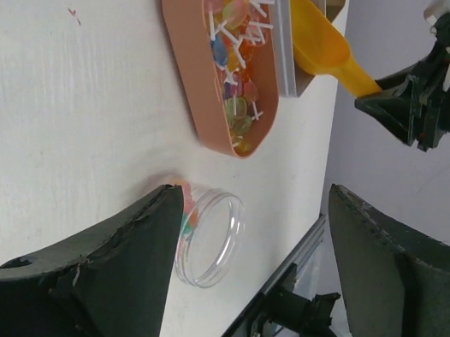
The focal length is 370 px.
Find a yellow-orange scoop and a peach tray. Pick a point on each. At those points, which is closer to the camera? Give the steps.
Yellow-orange scoop: at (321, 49), depth ~ 40.2 cm
Peach tray: at (183, 3), depth ~ 26.6 cm
Compare the depths: 26.6 < 40.2
Closer: peach tray
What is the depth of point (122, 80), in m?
0.265
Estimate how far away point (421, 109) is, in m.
0.333
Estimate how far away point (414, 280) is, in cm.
6.7
